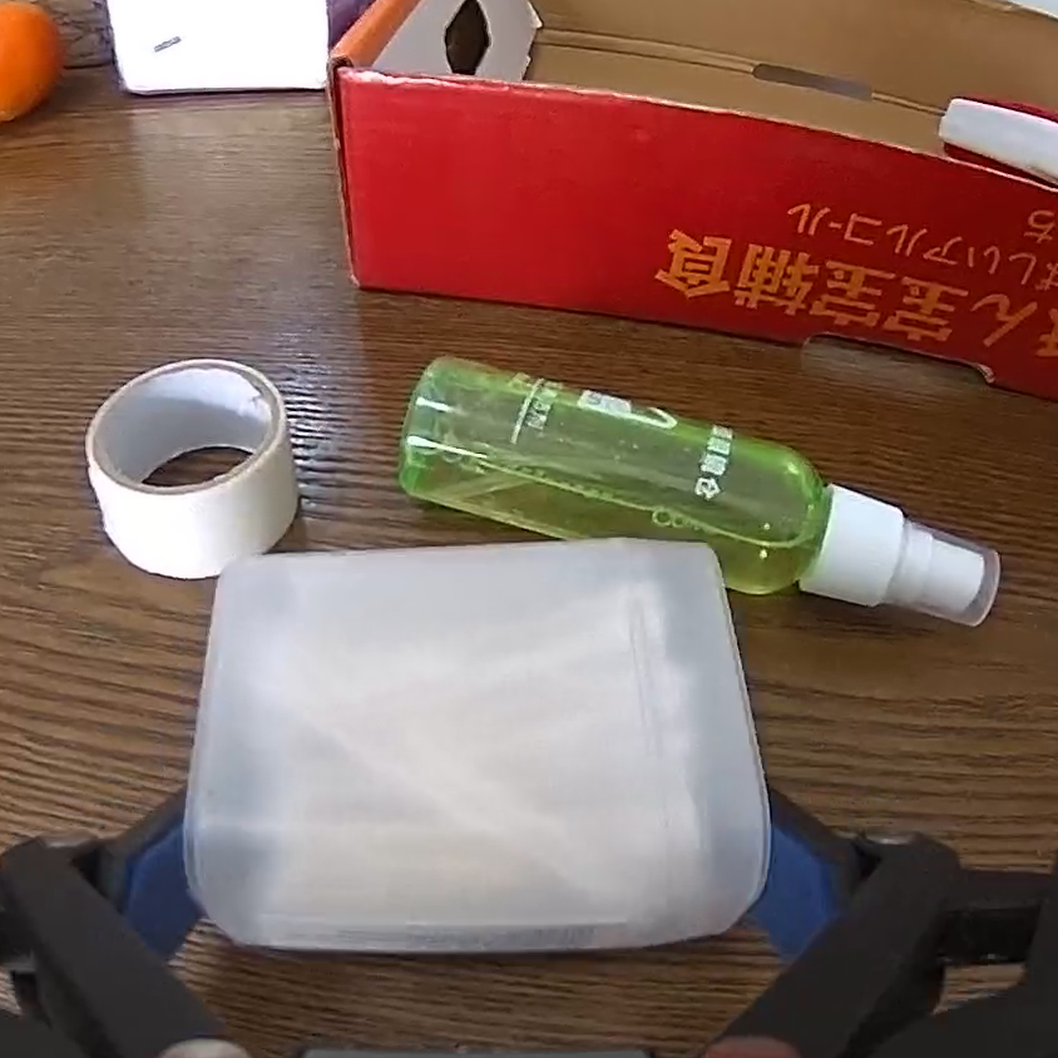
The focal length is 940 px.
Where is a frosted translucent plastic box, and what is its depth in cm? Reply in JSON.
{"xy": [448, 746], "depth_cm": 13.0}
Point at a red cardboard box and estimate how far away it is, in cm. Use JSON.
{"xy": [581, 113], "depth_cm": 20.3}
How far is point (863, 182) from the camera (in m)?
0.203
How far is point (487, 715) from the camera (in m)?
0.132
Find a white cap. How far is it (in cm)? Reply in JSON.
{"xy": [873, 554], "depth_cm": 17.6}
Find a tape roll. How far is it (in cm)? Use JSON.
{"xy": [183, 532], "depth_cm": 18.7}
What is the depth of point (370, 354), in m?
0.246
